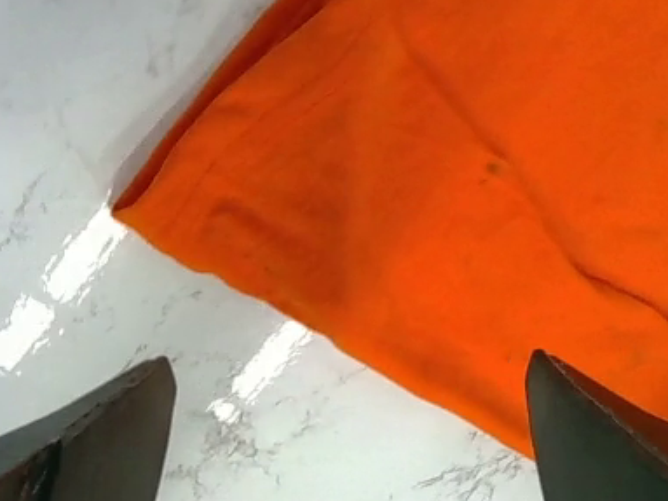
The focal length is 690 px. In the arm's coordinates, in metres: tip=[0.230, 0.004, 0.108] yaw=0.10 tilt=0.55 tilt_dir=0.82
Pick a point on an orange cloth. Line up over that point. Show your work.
Orange cloth: pixel (571, 109)
Spot straight below the gripper: (224, 205)
Offset right in the image ~ 0.145 m
Offset up in the image ~ 0.013 m
Image right, in the arm's axes = (cos(yaw), sin(yaw)) = (cos(0.10), sin(0.10)) = (0.995, 0.100)
Image up, in the arm's axes = (-sin(yaw), cos(yaw)) = (-0.100, 0.995)
Move = offset right * image right + offset up * image up = 0.145 * (0.995, 0.100) + 0.013 * (-0.100, 0.995) = (0.143, 0.027) m
Target = tip + move = (0.230, 0.004) + (0.143, 0.027) = (0.373, 0.031) m
Distance to move = sqrt(0.143**2 + 0.027**2) = 0.146 m
Lined up to begin with (within 0.02 m)? 0.146 >= 0.02, so no
